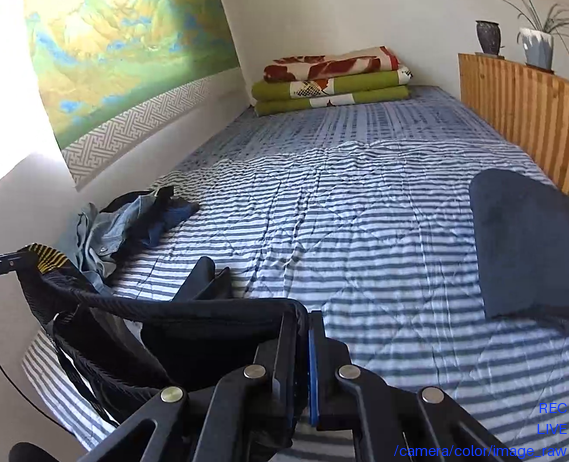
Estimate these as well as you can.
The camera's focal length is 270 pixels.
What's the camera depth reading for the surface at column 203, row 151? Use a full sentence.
The distance from the camera to the surface at column 203, row 151 is 1.21m.
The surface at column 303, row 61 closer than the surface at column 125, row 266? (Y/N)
N
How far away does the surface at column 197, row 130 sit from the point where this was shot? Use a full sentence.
Along the camera's viewing axis, the surface at column 197, row 130 is 1.28m out.
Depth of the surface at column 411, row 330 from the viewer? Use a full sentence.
The distance between the lens and the surface at column 411, row 330 is 0.29m.
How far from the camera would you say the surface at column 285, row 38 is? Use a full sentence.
In camera coordinates, the surface at column 285, row 38 has a depth of 1.45m.
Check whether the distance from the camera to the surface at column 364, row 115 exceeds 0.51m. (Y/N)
Y
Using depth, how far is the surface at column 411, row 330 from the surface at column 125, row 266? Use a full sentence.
The distance separating the surface at column 411, row 330 and the surface at column 125, row 266 is roughly 0.65m.
